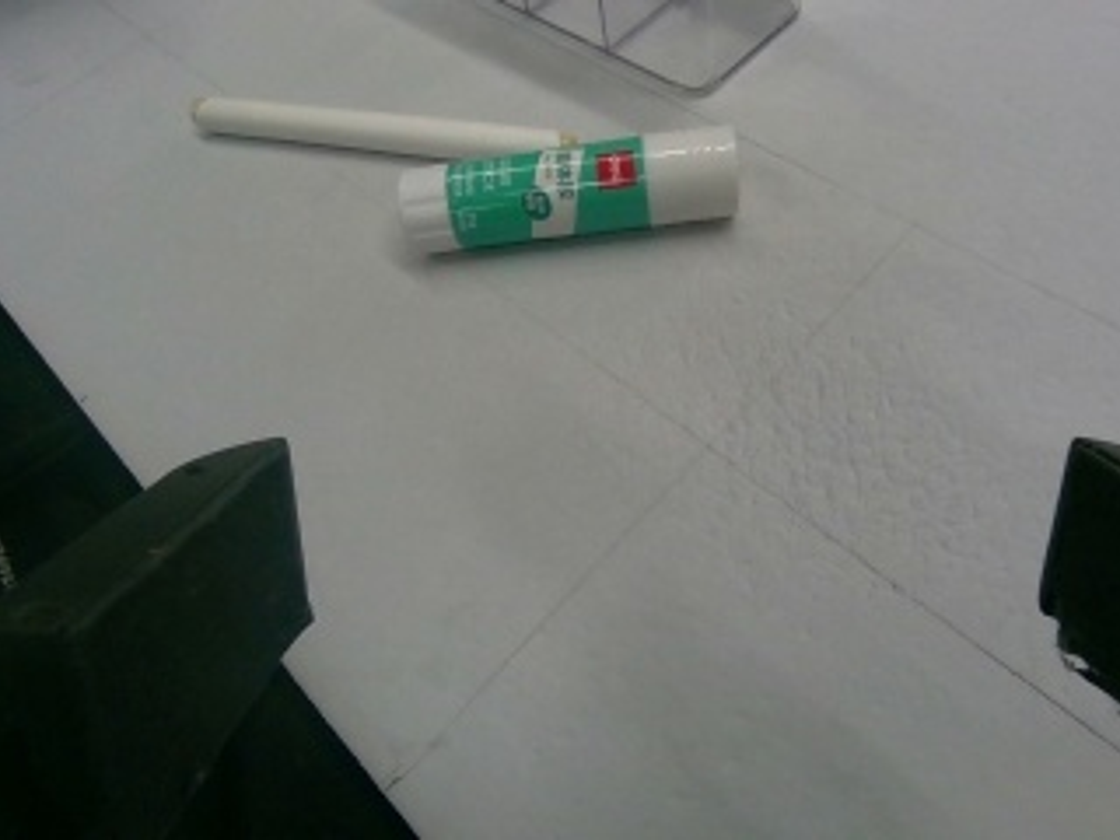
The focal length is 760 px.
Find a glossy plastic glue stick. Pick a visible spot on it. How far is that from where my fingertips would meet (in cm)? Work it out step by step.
Where the fingertips would meet: at (660, 463), depth ~ 11.2 cm
Glossy plastic glue stick: at (656, 180), depth ~ 20.9 cm
Forward = object depth - fingertip depth = 20.9 - 11.2 = 9.7 cm
Right of the fingertips ~ 0.6 cm
Down from the fingertips ~ -7.2 cm
Straight-line distance = sqrt(forward**2 + right**2 + down**2) = sqrt(9.7**2 + 0.6**2 + (-7.2)**2) = 12.1 cm
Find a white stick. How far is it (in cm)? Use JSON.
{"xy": [327, 127], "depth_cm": 26.0}
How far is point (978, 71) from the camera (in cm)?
24.2
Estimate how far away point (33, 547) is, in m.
0.231
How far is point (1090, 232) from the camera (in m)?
0.207
